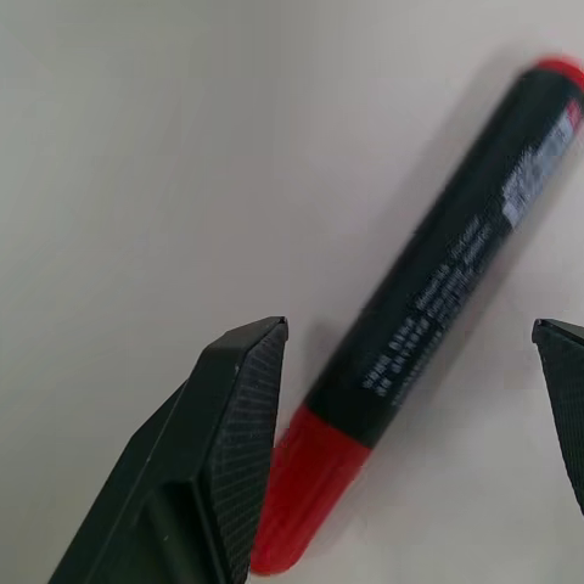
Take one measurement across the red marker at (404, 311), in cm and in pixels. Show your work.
True size ≈ 1.9 cm
Edges: (374, 292), (444, 337)
Apparent size = √((444 - 374)² + (337 - 292)²) = 83 px
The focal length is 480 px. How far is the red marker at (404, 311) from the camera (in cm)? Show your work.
Depth = focal length · true size / apparent size = 480 · 1.9 / 83 = 11.0 cm
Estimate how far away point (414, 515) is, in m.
0.111
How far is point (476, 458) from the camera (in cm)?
11.0
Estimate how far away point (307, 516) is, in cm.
10.7
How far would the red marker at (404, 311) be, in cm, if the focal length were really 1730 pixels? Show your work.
Depth = focal length · true size / apparent size = 1730 · 1.9 / 83 = 39.6 cm
